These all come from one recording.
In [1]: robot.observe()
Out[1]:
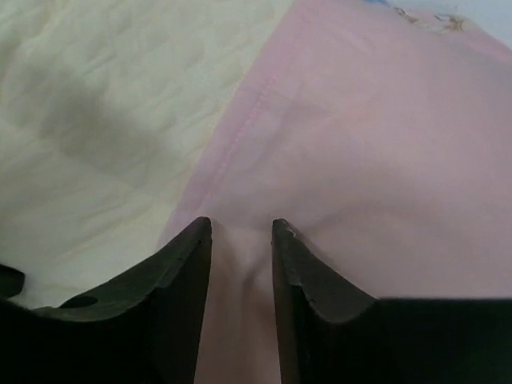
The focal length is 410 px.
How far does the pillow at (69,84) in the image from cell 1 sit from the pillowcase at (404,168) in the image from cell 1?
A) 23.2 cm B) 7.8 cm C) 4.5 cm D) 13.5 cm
D

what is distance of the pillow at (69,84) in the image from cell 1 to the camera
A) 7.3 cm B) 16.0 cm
B

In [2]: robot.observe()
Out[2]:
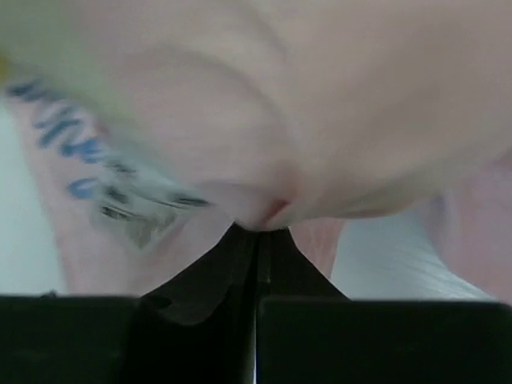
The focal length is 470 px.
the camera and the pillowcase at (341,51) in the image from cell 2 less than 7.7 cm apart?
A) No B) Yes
A

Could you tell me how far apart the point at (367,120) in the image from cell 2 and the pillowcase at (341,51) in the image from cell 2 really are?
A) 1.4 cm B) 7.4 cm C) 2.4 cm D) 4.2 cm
C

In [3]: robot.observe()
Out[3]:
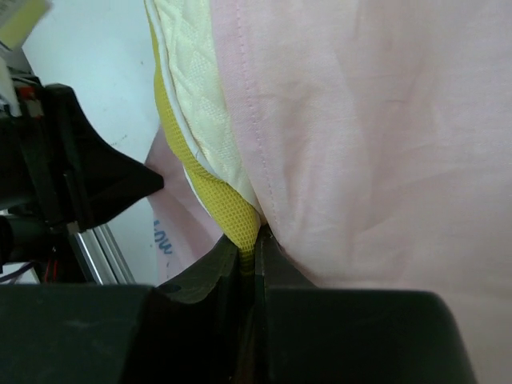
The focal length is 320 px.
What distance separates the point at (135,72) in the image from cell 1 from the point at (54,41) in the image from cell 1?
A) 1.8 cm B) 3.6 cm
B

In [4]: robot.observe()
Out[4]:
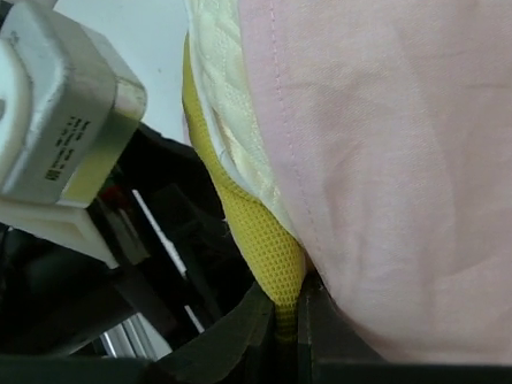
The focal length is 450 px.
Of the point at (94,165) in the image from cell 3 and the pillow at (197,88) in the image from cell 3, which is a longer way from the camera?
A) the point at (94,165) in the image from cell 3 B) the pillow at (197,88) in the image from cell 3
A

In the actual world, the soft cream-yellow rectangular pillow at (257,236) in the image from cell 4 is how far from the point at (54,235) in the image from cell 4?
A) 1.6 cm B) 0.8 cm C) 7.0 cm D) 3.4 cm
C

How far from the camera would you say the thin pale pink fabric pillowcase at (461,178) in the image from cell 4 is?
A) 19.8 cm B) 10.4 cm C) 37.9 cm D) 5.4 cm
B

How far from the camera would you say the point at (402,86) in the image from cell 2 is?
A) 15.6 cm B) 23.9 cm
A

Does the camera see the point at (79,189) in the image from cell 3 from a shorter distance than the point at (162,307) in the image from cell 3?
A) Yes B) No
B

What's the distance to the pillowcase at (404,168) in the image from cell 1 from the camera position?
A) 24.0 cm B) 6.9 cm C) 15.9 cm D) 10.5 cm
C

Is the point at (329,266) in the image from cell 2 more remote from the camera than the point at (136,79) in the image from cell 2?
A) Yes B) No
A

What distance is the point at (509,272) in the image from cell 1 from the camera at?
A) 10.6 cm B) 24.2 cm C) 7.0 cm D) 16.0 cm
D

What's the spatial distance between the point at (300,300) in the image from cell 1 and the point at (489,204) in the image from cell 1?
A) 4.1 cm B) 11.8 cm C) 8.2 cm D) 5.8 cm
B

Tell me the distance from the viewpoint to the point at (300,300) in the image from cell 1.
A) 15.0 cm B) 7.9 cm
B

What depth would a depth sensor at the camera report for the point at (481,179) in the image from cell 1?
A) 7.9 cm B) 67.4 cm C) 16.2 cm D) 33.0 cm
C

